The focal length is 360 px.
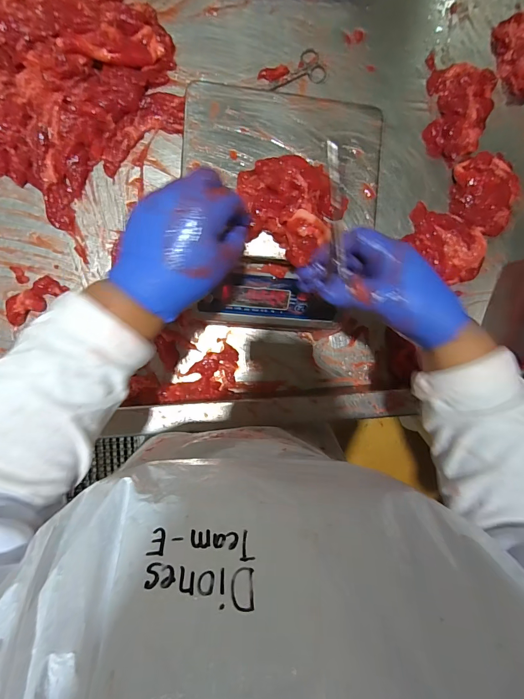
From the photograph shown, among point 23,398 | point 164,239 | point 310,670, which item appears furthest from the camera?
point 164,239

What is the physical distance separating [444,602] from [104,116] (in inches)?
24.47

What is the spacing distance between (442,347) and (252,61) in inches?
19.75

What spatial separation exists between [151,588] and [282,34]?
2.267 feet

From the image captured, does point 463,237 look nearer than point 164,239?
No

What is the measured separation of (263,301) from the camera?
471 mm

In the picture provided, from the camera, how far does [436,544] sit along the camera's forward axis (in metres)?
0.217

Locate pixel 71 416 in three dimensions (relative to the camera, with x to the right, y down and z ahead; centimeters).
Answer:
(-13.7, 4.8, 25.7)

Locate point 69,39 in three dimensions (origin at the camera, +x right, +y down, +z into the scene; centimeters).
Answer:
(-24.5, -39.5, 45.6)

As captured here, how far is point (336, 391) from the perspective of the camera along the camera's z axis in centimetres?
54.0

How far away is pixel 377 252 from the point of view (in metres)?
0.333

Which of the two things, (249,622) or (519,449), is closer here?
(249,622)

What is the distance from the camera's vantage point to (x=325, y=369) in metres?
0.541

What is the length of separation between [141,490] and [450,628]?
0.178 meters

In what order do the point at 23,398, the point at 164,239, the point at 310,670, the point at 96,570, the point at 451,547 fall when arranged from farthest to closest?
1. the point at 164,239
2. the point at 23,398
3. the point at 451,547
4. the point at 96,570
5. the point at 310,670

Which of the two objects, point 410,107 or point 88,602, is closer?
point 88,602

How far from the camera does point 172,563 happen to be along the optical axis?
0.573 feet

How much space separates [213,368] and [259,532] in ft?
1.108

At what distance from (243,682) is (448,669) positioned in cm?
8.9

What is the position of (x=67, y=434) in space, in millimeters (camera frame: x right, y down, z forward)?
(-143, 63, 263)

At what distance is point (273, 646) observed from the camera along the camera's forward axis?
0.484 feet

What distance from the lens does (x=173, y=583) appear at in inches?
6.57

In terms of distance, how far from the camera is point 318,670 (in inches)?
5.50
